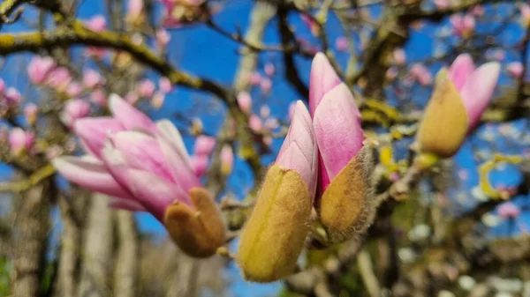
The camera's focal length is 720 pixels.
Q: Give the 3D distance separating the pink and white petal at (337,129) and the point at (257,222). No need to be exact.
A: ~3 centimetres
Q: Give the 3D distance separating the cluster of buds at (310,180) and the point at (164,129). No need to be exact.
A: ~7 centimetres
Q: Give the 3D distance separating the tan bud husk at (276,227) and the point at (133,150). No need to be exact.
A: ~5 centimetres
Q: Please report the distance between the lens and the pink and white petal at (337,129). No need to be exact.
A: Roughly 19 centimetres.
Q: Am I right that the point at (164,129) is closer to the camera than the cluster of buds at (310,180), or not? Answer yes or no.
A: No
